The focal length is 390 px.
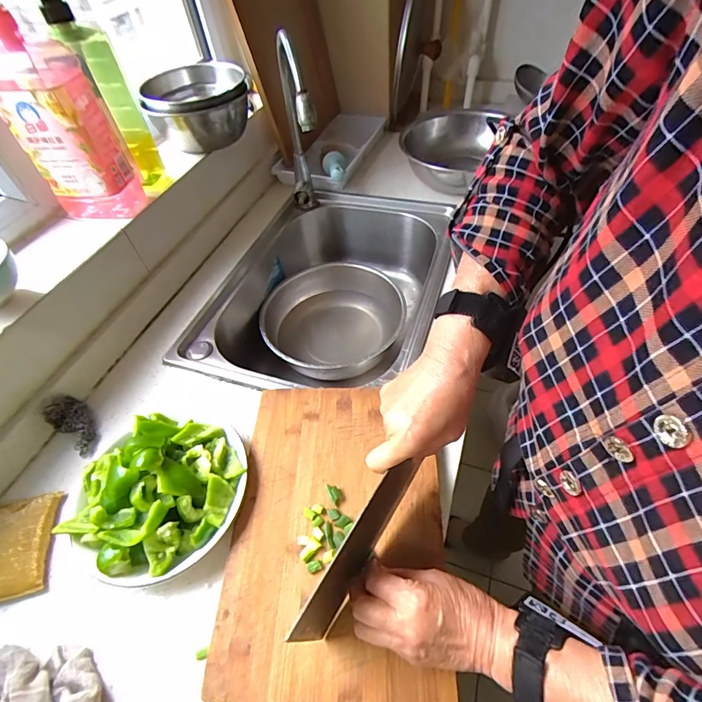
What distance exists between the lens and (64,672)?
364 millimetres

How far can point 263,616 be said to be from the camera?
38.0 centimetres

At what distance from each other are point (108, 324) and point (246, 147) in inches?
17.91

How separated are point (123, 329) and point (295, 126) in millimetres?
470

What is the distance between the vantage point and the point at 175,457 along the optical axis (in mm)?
451

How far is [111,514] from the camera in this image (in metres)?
0.42

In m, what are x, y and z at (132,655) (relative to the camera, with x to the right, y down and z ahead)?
(-0.214, 0.298, 0.384)

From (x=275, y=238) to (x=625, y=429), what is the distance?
2.451 ft

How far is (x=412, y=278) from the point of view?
34.87 inches

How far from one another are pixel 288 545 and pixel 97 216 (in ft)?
1.89

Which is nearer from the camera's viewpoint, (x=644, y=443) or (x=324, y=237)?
(x=644, y=443)

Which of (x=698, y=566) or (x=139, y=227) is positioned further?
(x=139, y=227)

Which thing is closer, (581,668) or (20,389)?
(581,668)

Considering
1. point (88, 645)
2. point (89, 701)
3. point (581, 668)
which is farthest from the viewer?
point (88, 645)

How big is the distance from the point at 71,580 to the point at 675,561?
1.757ft

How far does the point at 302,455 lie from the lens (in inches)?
18.83

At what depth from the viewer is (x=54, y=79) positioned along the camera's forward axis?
51.6cm

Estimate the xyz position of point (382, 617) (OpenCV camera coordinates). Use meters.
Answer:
(0.026, 0.219, 0.322)

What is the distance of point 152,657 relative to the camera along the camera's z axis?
381 mm

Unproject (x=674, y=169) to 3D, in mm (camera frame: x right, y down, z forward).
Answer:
(140, -79, 170)

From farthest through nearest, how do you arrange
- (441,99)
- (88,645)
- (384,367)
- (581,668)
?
(441,99) > (384,367) > (88,645) > (581,668)

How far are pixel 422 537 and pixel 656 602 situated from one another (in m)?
0.24

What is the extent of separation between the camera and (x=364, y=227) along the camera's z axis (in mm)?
901
